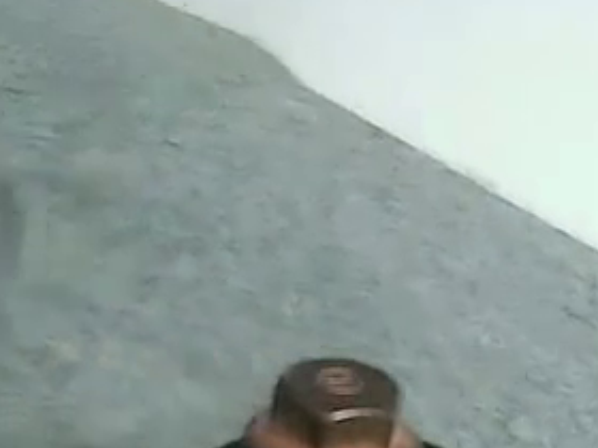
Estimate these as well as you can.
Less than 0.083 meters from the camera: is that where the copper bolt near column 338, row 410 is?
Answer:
no
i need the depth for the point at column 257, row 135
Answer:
approx. 0.462 meters
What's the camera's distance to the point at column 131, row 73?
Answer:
approx. 0.479 meters
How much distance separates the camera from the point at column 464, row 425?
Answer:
approx. 0.325 meters
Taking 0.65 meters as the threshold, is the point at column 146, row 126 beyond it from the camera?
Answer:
no
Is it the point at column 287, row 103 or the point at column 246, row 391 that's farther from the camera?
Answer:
the point at column 287, row 103
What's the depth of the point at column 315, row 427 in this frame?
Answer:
approx. 0.109 meters
